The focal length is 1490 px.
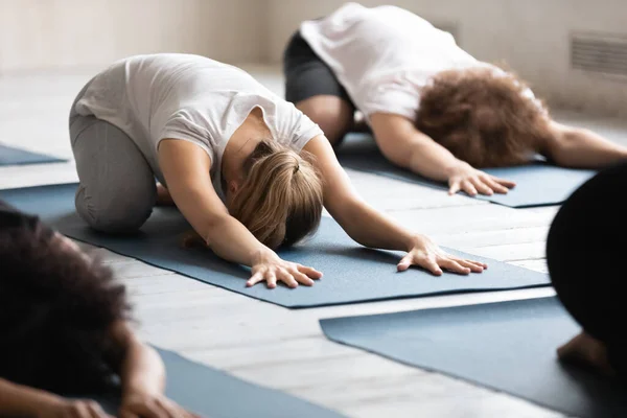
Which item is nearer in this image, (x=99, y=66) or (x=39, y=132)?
(x=39, y=132)

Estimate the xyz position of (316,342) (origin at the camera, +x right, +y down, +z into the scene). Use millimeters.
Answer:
(5, 270, 3028)

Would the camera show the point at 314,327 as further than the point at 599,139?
No

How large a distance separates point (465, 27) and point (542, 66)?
101 centimetres

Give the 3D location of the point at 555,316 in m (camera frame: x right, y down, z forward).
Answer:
(0.52, 0.23, 3.23)

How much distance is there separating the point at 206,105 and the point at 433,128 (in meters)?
1.86

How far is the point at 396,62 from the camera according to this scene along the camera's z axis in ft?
19.9

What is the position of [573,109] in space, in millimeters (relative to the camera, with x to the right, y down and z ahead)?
(1455, -559, 8373)

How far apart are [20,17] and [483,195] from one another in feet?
22.5

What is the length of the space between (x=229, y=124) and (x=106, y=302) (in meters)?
1.61

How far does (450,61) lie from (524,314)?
10.0 feet

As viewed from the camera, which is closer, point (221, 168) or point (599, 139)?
point (221, 168)

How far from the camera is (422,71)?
19.7ft

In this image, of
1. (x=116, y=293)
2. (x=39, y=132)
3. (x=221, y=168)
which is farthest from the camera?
(x=39, y=132)

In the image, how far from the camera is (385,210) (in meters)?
4.90

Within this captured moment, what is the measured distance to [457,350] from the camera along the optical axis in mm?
2927

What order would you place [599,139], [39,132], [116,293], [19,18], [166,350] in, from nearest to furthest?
[116,293] < [166,350] < [599,139] < [39,132] < [19,18]

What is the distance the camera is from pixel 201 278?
12.0ft

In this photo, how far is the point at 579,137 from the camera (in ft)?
19.2

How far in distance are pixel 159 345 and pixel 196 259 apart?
967mm

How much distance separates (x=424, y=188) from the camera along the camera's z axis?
5380 millimetres

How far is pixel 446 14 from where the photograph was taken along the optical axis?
9839mm

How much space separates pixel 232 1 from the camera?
12.3m
